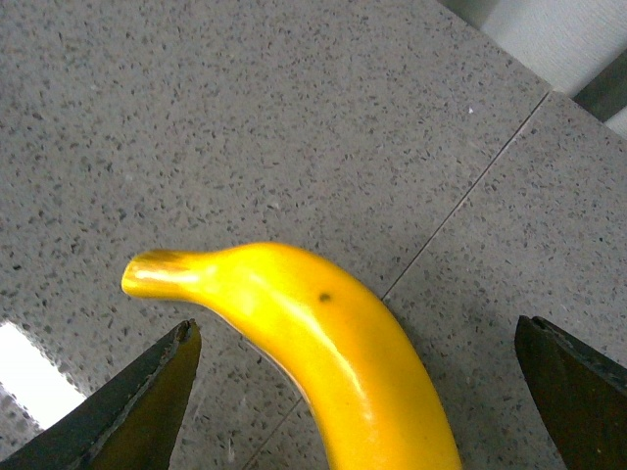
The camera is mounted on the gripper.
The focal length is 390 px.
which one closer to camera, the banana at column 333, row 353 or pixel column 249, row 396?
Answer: The closer one is the banana at column 333, row 353.
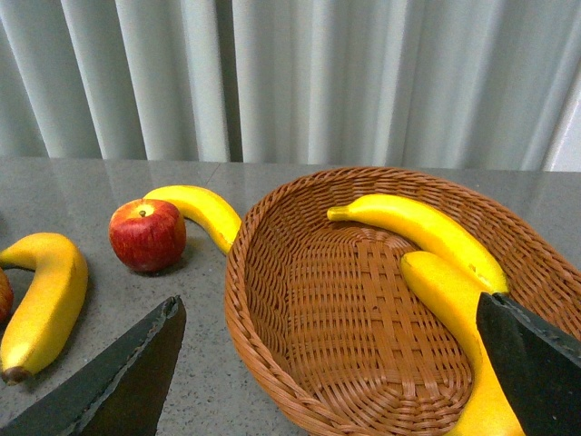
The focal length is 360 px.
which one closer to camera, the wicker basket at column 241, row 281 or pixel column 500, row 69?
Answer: The closer one is the wicker basket at column 241, row 281.
